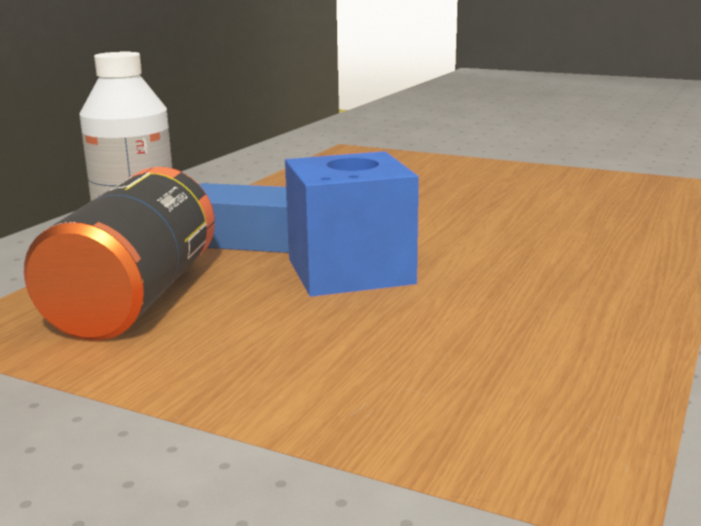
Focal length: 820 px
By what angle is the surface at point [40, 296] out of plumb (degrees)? 0
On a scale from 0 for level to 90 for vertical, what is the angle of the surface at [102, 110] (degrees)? 56
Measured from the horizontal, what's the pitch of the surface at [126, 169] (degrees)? 90
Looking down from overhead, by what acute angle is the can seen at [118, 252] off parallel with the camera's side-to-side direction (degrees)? 80
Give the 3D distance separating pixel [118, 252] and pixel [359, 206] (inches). 6
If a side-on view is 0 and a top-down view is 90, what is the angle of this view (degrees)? 21
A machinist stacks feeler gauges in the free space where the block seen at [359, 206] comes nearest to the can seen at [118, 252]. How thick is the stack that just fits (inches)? 2
